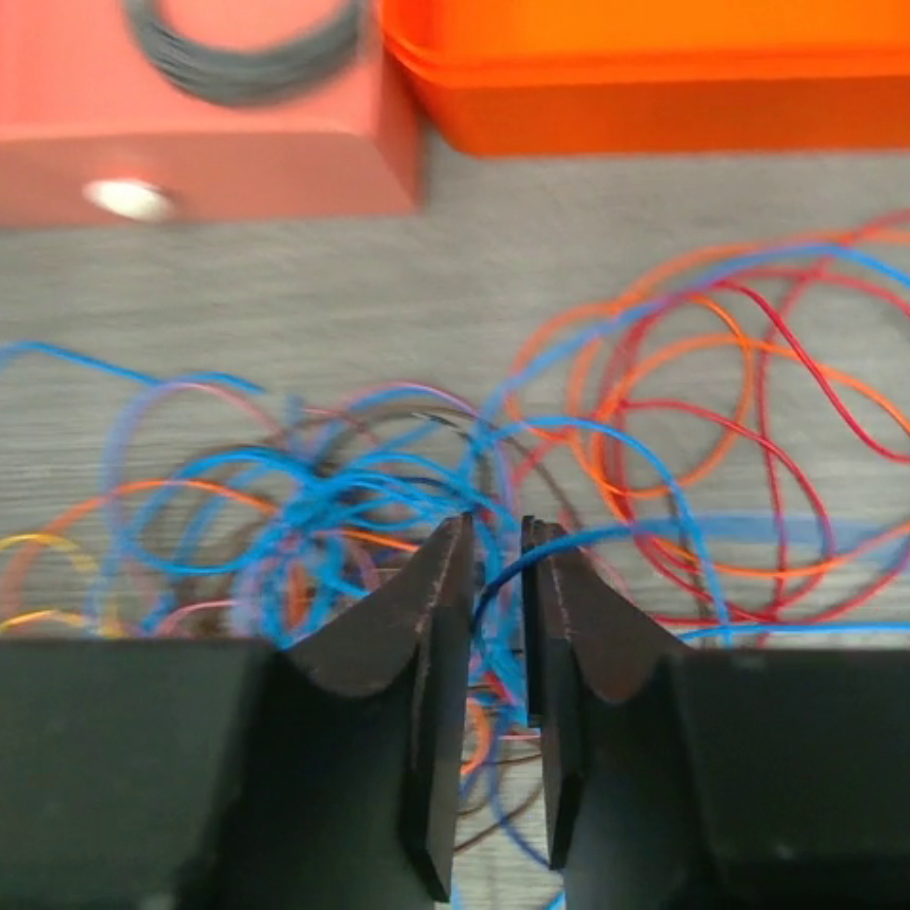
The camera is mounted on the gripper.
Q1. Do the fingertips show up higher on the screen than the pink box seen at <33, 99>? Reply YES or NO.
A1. NO

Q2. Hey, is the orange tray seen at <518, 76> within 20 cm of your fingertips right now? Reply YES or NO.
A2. YES

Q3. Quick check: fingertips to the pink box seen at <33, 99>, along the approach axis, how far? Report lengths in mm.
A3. 213

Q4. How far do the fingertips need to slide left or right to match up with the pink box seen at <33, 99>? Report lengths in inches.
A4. left by 7.5

